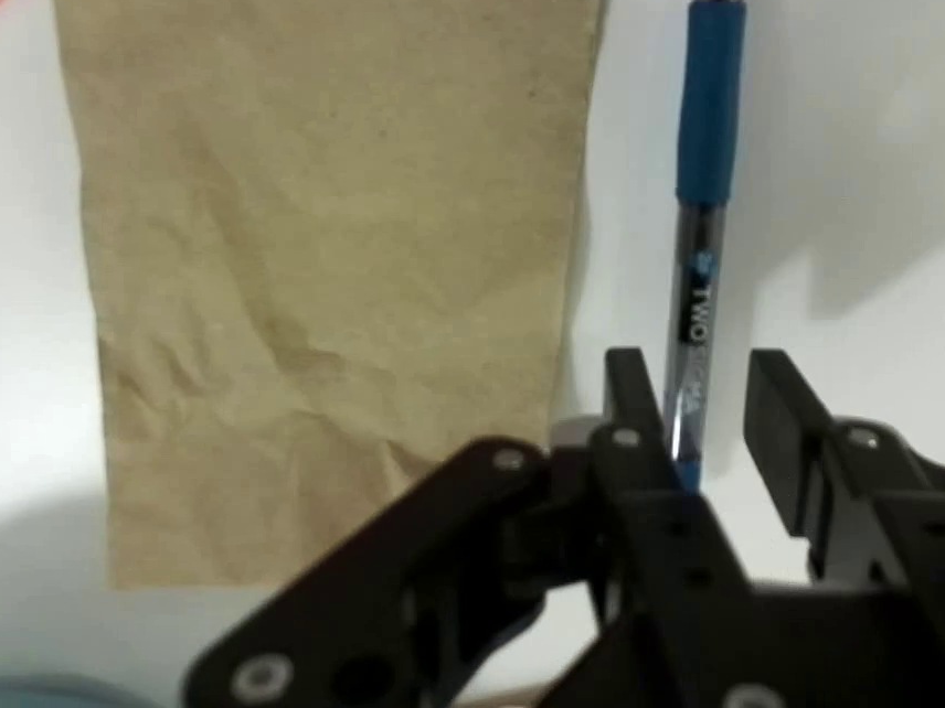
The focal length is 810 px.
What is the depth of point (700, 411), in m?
0.193
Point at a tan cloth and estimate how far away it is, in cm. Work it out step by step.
Position in the image: (331, 191)
Opposite edges: (86, 250), (573, 250)
Size in the image = 573 − 86 = 487 px
Actual size ≈ 10.5 cm
Distance from the camera = focal length × actual size / size in the image = 810 × 10.5 / 487 = 17.5 cm
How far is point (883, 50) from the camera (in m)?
0.170
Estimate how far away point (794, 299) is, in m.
0.192
